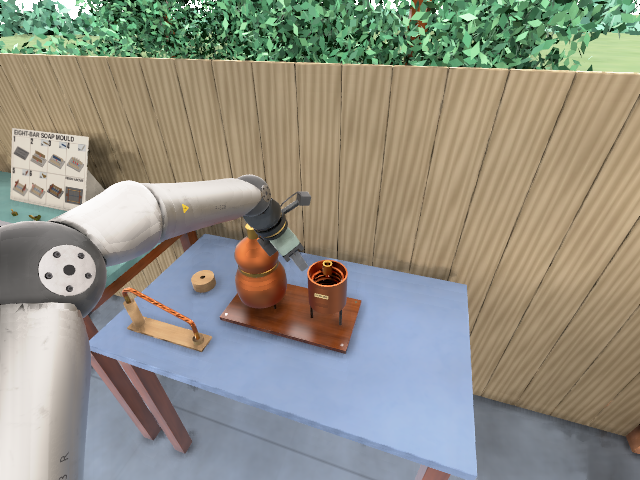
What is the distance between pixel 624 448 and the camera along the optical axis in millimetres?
1318

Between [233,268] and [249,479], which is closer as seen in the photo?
[233,268]

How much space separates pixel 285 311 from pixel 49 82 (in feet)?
4.247

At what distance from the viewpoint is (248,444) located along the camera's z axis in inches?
53.12

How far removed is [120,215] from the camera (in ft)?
1.068

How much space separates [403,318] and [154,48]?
821.1cm

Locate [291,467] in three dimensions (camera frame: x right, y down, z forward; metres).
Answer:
(-0.113, 0.902, 1.280)

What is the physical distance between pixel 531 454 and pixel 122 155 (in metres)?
2.080

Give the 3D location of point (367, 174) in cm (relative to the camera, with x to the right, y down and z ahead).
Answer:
(15.5, -21.4, 105.4)

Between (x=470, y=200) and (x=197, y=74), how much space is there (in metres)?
0.956

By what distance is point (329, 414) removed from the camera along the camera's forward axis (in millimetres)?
722

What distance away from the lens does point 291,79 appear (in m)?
0.959

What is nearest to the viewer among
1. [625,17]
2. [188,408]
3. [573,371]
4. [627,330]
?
[627,330]

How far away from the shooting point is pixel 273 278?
87.1 cm

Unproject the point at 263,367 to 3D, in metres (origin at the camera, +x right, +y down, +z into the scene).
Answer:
(-0.143, 0.324, 0.819)

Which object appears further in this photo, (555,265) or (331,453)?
(331,453)

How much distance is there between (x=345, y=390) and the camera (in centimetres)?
76.7

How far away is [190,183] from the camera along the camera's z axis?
446mm

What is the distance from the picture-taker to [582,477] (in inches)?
48.80

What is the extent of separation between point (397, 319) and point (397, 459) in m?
0.749

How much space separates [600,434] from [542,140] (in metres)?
1.341

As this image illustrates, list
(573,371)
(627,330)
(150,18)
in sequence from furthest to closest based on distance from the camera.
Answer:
1. (150,18)
2. (573,371)
3. (627,330)

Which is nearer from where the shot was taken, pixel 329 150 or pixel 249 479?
pixel 329 150
